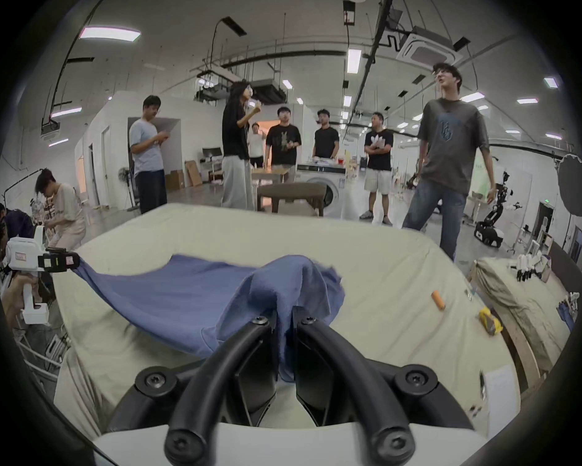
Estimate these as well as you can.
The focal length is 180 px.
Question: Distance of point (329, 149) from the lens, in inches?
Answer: 103.0 inches.

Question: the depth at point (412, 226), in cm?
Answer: 116.9 centimetres.

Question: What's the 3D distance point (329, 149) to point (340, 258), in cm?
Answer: 248.2 centimetres.

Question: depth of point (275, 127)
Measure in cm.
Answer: 233.9 centimetres.

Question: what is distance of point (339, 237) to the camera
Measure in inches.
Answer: 32.1 inches.

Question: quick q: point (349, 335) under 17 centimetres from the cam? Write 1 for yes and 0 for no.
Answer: 0

